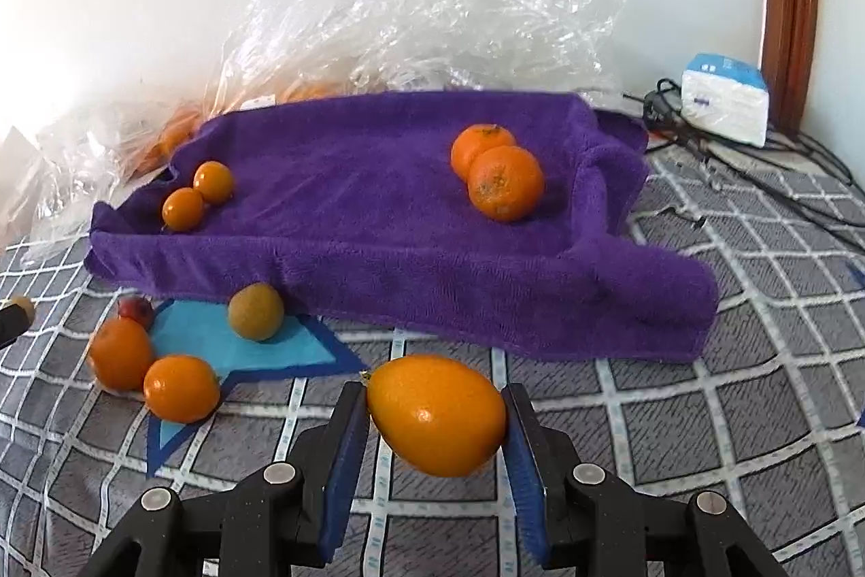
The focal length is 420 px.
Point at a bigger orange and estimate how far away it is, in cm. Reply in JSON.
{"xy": [506, 182], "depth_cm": 21.0}
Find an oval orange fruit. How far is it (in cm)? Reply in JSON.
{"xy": [434, 409], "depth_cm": 9.9}
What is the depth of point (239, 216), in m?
0.271
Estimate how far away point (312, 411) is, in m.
0.163
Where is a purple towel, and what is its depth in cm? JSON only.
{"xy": [348, 209], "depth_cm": 25.6}
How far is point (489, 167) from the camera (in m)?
0.214
